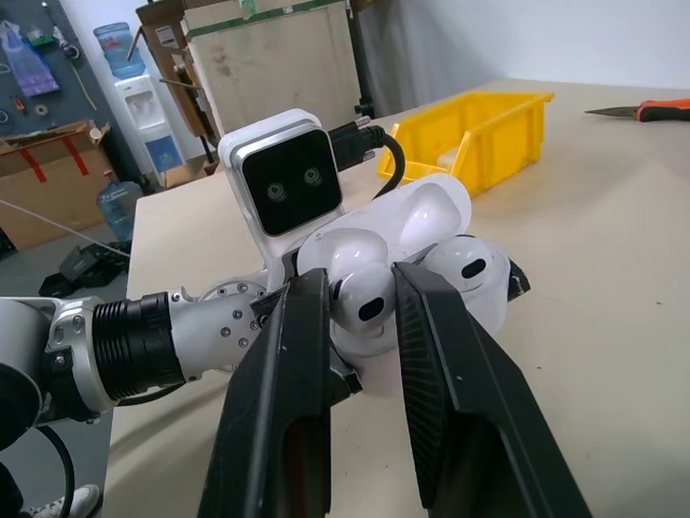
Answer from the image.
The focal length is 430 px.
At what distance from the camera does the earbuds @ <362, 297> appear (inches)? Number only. 4.0
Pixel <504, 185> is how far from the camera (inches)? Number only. 19.2
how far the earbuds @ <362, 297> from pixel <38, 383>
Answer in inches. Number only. 8.4
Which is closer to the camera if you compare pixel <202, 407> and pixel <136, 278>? pixel <202, 407>
